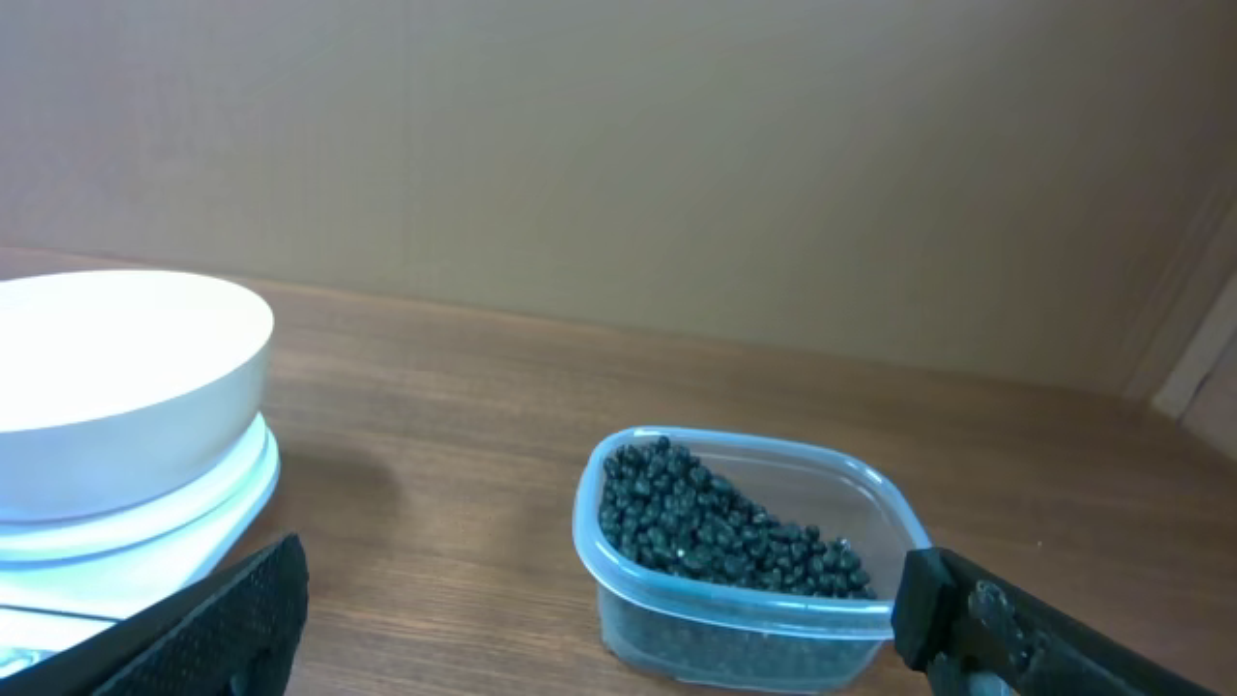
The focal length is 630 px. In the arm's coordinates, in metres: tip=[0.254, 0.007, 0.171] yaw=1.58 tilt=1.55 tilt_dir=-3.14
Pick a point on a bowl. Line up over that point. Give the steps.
Bowl: at (130, 345)
Spot straight below the gripper: below the picture
Gap right in the picture: about -0.272 m
Gap up in the picture: about 0.258 m
Picture right, in the arm's axes = (cos(yaw), sin(yaw)) = (cos(1.58), sin(1.58)) = (-0.009, 1.000)
Picture up, in the arm's axes = (-sin(yaw), cos(yaw)) = (-1.000, -0.009)
Move = gap right * picture right + gap up * picture up = -0.272 * (-0.009, 1.000) + 0.258 * (-1.000, -0.009) = (-0.256, -0.274) m
Goal = tip + move = (0.254, 0.007) + (-0.256, -0.274) = (-0.002, -0.267) m
Length of the move = sqrt((-0.256)^2 + (-0.274)^2) = 0.375 m
Already lined up (within 0.02 m)? 0.375 >= 0.02, so no
